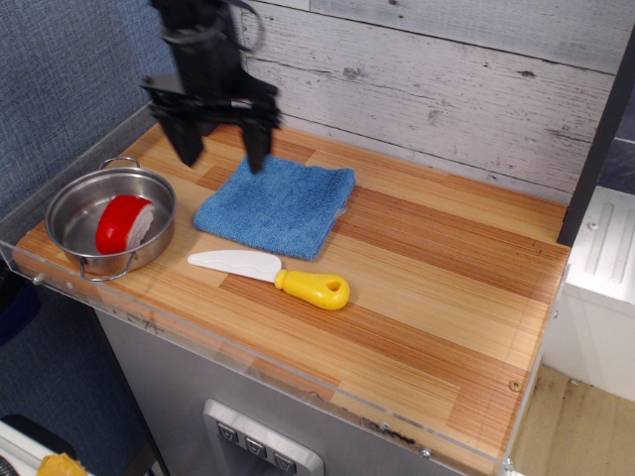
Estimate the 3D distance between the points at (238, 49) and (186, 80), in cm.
4.7
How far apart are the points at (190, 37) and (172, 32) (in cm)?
1.3
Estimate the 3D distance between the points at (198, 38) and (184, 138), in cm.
9.4
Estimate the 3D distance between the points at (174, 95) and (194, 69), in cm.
4.5
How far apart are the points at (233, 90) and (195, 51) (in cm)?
3.8
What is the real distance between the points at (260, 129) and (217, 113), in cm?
3.6
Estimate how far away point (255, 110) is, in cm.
41.7
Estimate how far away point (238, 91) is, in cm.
41.2
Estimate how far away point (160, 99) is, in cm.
43.4
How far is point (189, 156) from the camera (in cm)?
46.2
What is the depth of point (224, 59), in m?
0.408
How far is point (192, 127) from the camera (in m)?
0.462
